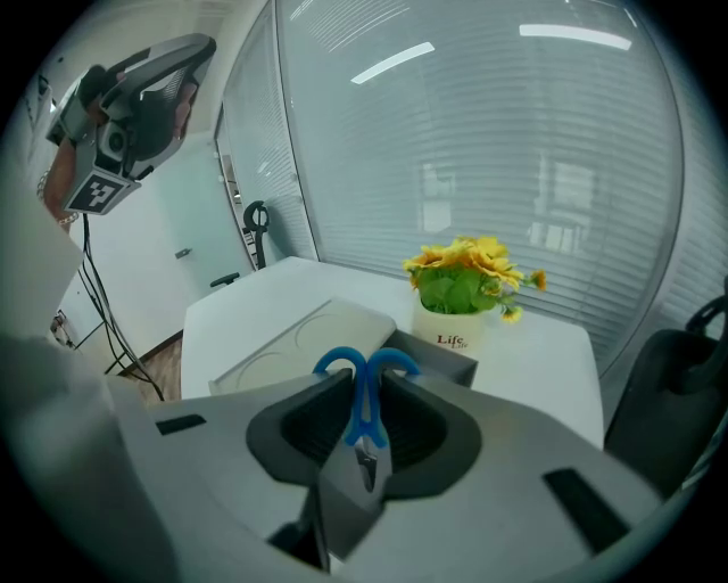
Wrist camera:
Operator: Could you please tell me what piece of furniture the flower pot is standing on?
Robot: A white table
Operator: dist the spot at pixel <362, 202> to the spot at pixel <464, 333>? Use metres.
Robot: around 0.440 m
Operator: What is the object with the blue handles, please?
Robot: A pair of scissors
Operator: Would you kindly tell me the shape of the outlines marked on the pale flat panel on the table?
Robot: Round, like circles
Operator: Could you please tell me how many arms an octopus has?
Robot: An octopus has eight arms.
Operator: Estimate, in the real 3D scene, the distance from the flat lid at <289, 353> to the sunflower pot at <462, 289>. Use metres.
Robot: around 0.240 m
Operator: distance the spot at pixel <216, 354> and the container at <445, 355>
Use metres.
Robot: around 0.479 m
